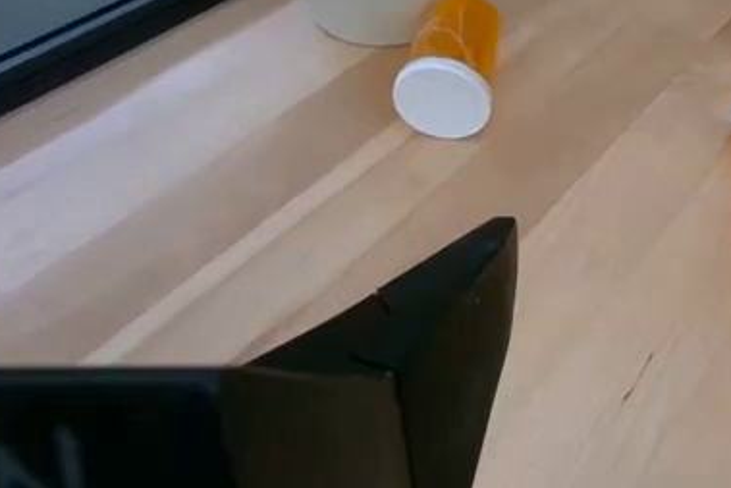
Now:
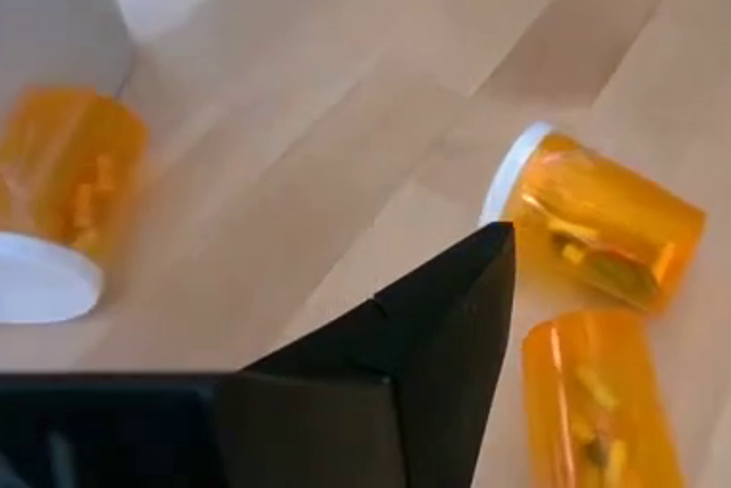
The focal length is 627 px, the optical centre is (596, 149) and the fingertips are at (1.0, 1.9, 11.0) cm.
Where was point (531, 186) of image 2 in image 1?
out of view
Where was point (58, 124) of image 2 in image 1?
[469, 10]
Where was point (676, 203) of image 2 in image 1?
out of view
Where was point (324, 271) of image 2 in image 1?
[614, 137]
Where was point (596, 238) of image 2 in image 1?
out of view
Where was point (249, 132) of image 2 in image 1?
[555, 45]
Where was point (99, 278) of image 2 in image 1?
[490, 108]
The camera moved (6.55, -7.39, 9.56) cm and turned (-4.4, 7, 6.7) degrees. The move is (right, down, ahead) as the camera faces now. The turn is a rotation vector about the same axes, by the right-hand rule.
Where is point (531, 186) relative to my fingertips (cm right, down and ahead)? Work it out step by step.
In image 1: out of view, so can't triangulate
Depth by eye ≈ 20.8 cm
Right of the camera = (x - centre x) · depth / focal length = (531 - 596) · 20.8 / 627 = -2.2 cm
Down from the camera = (y - centre y) · depth / focal length = (186 - 149) · 20.8 / 627 = 1.2 cm
Offset = (right, down, depth) - fingertips = (-2.2, 1.2, 20.8) - (1.0, 1.9, 11.0) = (-3.2, -0.7, 9.8) cm
Between the fingers? no
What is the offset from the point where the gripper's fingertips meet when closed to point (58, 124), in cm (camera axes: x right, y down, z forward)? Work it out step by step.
In image 1: (469, 10)
Lens distortion: small
Corrected for the turn = (469, 10) rotated by (4.4, -7, -6.7) degrees = (364, -26)
Parallax in x = 364 - 58 = 306 px
Pixels from centre = 364 - 596 = -232 px
Depth = (focal length · move right - pixels from centre · move ahead) / parallax = (627 · 6.55 - (-232) · 9.56) / 306 = (4106.85 - (-2217.92)) / 306 = 6324.77 / 306 = 20.7 cm
Right of the camera ≈ -18.0 cm
Down from the camera ≈ -0.9 cm
Offset = (right, down, depth) - fingertips = (-18.0, -0.9, 20.7) - (1.0, 1.9, 11.0) = (-19.0, -2.8, 9.7) cm
Between the fingers? no
